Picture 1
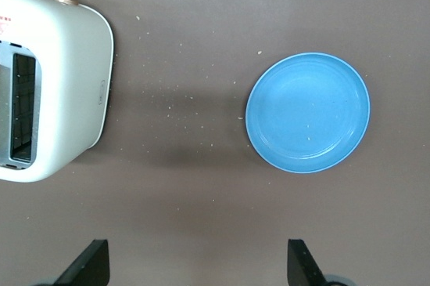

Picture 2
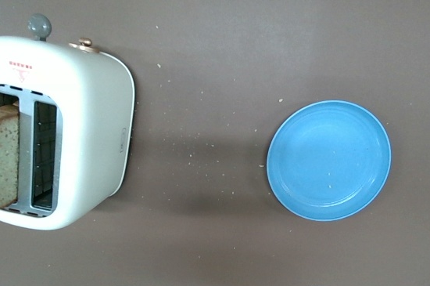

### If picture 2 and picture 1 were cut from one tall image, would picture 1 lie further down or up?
down

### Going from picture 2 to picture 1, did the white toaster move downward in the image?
no

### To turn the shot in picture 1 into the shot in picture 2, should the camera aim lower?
no

